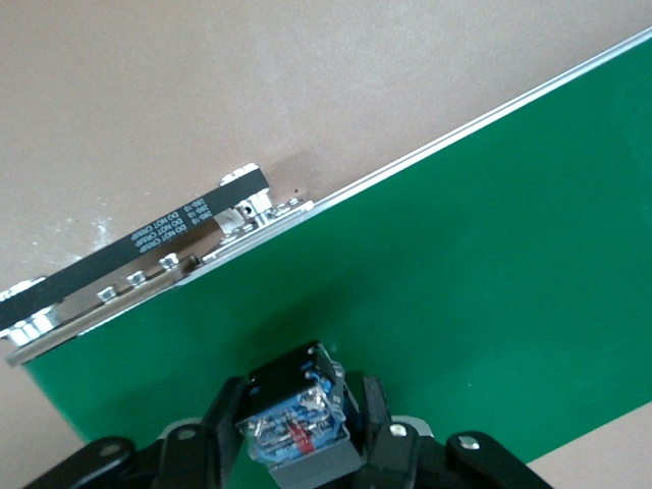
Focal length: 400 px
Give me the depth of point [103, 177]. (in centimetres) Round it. 20 cm or so.
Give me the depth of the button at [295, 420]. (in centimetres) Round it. 13 cm or so.
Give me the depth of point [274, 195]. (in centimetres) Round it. 21 cm or so.
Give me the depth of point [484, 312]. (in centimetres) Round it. 16 cm or so.
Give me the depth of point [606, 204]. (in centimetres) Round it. 16 cm or so.
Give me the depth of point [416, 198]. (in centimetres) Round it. 15 cm or so.
